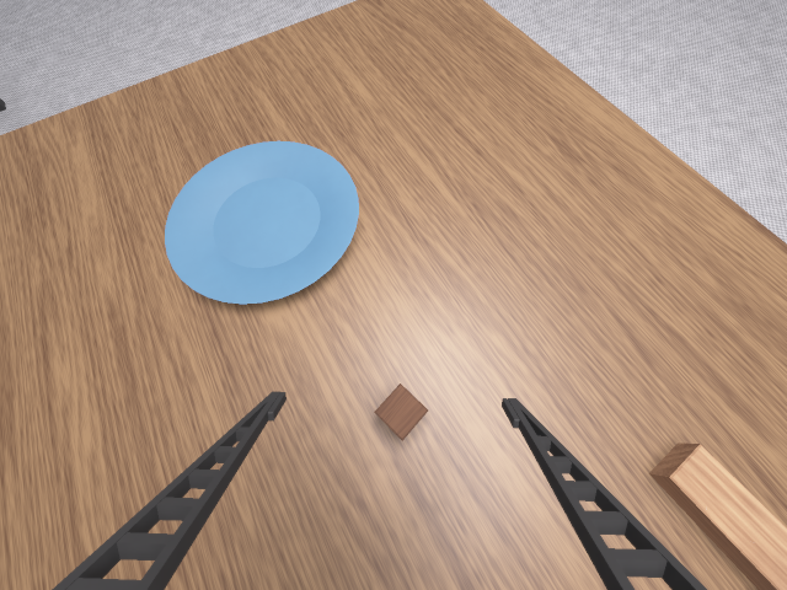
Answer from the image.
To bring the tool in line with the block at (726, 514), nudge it right.
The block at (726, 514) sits 0.23 m from the camera.
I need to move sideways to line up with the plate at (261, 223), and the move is 0.15 m left.
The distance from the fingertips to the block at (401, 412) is 0.12 m.
